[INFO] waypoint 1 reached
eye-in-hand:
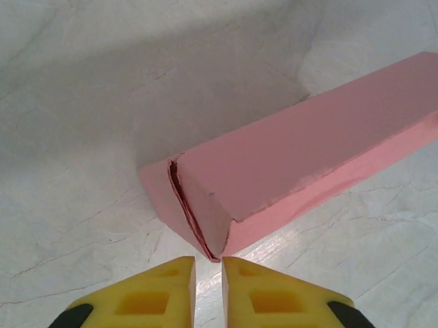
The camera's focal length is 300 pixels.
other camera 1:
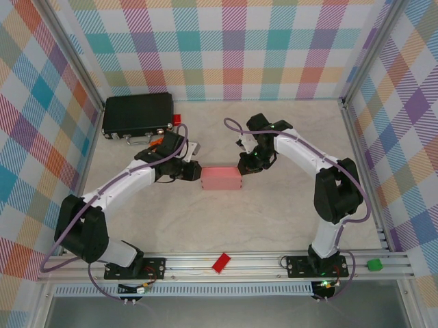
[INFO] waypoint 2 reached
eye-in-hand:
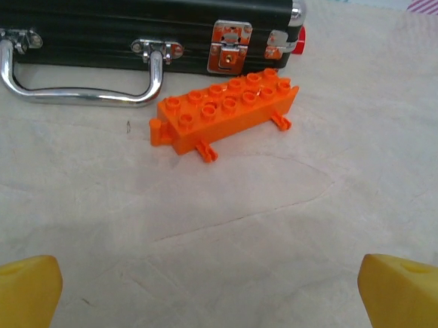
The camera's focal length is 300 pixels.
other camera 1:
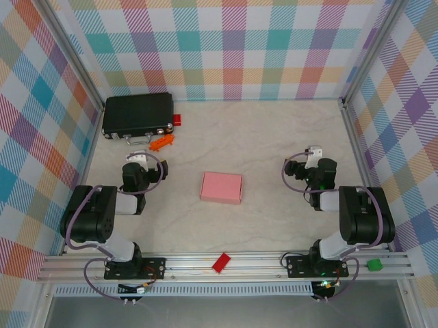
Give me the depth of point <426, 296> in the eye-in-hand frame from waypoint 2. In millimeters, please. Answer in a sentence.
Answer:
From where the picture was taken, point <426, 296> in the eye-in-hand frame from waypoint 2 is about 69 millimeters away.
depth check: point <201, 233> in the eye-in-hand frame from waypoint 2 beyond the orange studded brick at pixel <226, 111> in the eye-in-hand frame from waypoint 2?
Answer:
No
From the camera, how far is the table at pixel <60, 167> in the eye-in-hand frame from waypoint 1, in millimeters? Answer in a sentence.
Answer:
The camera sees the table at pixel <60, 167> in the eye-in-hand frame from waypoint 1 at a depth of 182 millimeters.
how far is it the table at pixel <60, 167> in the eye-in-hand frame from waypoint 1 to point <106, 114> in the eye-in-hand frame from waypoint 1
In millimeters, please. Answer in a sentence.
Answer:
The Euclidean distance from the table at pixel <60, 167> in the eye-in-hand frame from waypoint 1 to point <106, 114> in the eye-in-hand frame from waypoint 1 measures 45 millimeters.
